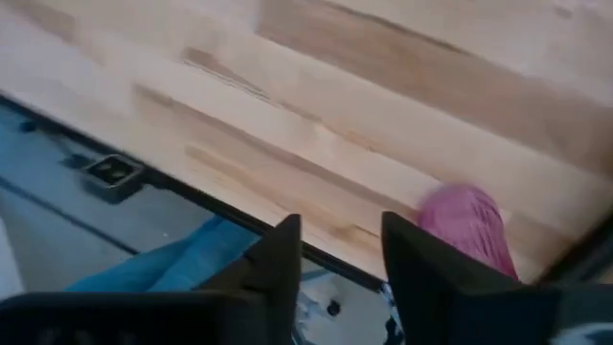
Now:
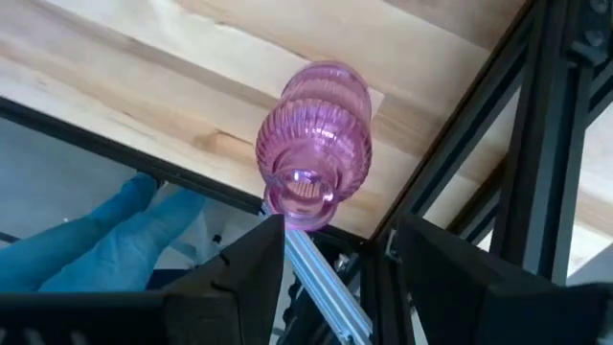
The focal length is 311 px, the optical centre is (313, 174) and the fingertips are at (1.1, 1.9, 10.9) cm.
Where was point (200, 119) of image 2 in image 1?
[341, 216]
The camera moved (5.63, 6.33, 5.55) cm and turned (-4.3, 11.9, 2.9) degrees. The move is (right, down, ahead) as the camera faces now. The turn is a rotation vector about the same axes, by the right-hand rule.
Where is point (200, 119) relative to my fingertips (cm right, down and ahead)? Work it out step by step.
Same point in image 1: (341, 216)
Lens distortion: small
Without the rotation = (341, 216) rotated by (4.3, -11.9, -2.9) degrees = (278, 193)
Parallax in x = 278 - 200 = 78 px
Pixels from centre = 278 - 313 = -35 px
Depth = (focal length * move right - pixels from centre * move ahead) / parallax = (311 * 5.63 - (-35) * 5.55) / 78 = (1750.93 - (-194.25)) / 78 = 1945.18 / 78 = 24.9 cm
Right of the camera = (x - centre x) * depth / focal length = (200 - 313) * 24.9 / 311 = -9.0 cm
Down from the camera = (y - centre y) * depth / focal length = (119 - 174) * 24.9 / 311 = -4.4 cm
Offset = (right, down, depth) - fingertips = (-9.0, -4.4, 24.9) - (1.1, 1.9, 10.9) = (-10.1, -6.3, 14.0) cm
Would the fingertips close on that exact spot? no
